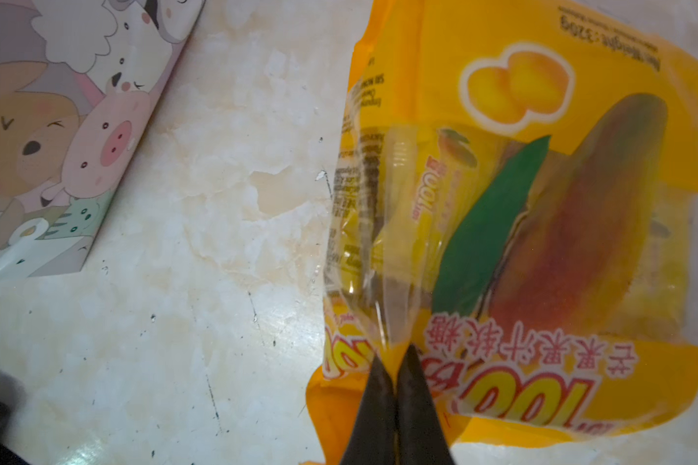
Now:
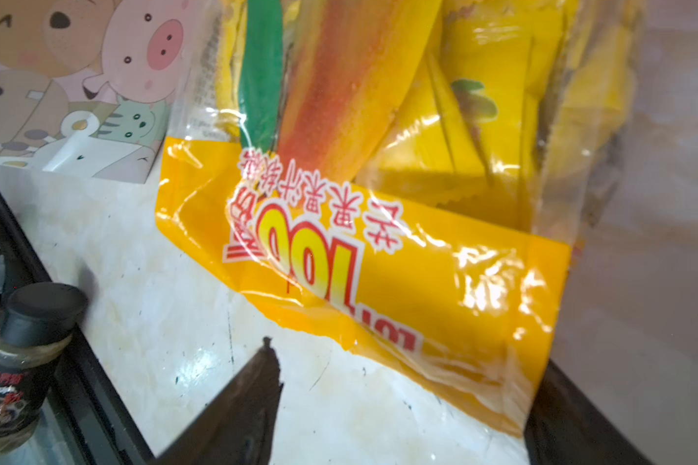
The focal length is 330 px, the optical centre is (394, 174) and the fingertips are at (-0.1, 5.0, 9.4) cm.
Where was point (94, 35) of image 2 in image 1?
[59, 152]
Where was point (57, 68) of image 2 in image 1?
[20, 187]
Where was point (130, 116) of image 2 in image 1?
[78, 212]
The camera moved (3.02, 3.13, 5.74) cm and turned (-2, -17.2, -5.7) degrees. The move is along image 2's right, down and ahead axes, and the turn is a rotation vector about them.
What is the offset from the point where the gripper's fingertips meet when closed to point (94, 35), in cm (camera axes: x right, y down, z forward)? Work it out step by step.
In image 1: (59, 152)
Lens distortion: small
Without the rotation = (59, 152) rotated by (2, 17.2, 5.7) degrees = (219, 124)
Parallax in x = 219 - 94 = 125 px
Pixels from centre = 219 - 394 = -175 px
Depth = (focal length * move right - pixels from centre * move ahead) / parallax = (330 * 3.02 - (-175) * 5.74) / 125 = (996.6 - (-1004.5)) / 125 = 2001.1 / 125 = 16.0 cm
Right of the camera ≈ -14.6 cm
Down from the camera ≈ -6.3 cm
From the fingertips = (right, down, depth) - fingertips = (-14.6, -6.3, 16.0) - (-0.1, 5.0, 9.4) = (-14.5, -11.3, 6.6) cm
Between the fingers? no
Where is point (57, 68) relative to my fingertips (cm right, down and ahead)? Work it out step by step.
In image 1: (20, 187)
Lens distortion: small
Without the rotation = (20, 187) rotated by (2, 17.2, 5.7) degrees = (193, 149)
Parallax in x = 193 - 57 = 136 px
Pixels from centre = 193 - 394 = -201 px
Depth = (focal length * move right - pixels from centre * move ahead) / parallax = (330 * 3.02 - (-201) * 5.74) / 136 = (996.6 - (-1153.74)) / 136 = 2150.34 / 136 = 15.8 cm
Right of the camera ≈ -16.2 cm
Down from the camera ≈ -4.7 cm
From the fingertips = (right, down, depth) - fingertips = (-16.2, -4.7, 15.8) - (-0.1, 5.0, 9.4) = (-16.1, -9.7, 6.4) cm
Between the fingers? no
